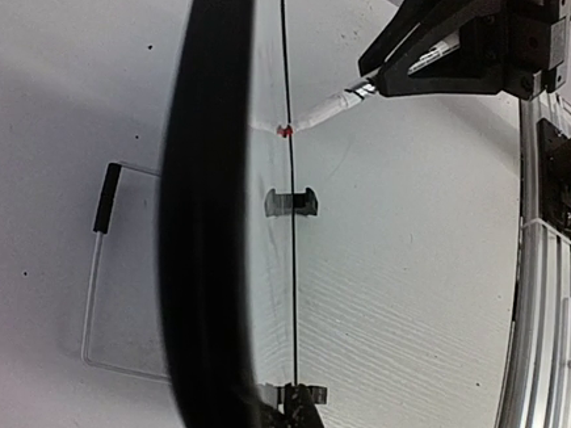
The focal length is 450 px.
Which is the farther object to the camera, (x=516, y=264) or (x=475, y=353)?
(x=516, y=264)

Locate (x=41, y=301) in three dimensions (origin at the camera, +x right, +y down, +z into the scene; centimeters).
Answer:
(-16.8, 6.3, 27.4)

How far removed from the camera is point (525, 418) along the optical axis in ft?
1.218

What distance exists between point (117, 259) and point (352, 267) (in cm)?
19.5

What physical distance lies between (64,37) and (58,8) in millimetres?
45

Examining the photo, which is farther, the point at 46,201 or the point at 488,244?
the point at 488,244

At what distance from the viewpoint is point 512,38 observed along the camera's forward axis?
20.3 centimetres

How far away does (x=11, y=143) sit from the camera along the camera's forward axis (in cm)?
30.9

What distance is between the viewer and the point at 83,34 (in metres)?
0.380

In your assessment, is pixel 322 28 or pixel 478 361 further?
pixel 322 28

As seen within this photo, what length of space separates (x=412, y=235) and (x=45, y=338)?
0.333m

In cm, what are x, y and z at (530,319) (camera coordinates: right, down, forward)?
(26.5, 11.9, 42.9)

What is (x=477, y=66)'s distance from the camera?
0.215m

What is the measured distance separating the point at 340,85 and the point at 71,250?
328 millimetres

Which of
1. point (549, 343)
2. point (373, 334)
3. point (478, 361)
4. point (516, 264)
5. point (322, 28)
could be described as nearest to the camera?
point (373, 334)

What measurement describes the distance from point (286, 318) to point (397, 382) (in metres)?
0.112

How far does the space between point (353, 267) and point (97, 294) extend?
0.694ft

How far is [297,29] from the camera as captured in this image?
496 millimetres

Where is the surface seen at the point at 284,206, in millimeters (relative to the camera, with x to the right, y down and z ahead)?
(-1, -6, 382)

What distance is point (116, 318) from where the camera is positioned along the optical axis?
29.2 cm

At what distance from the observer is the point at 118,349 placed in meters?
0.283

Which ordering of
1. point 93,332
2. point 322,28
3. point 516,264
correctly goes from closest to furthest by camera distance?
point 93,332 → point 516,264 → point 322,28

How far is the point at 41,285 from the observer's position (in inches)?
10.97
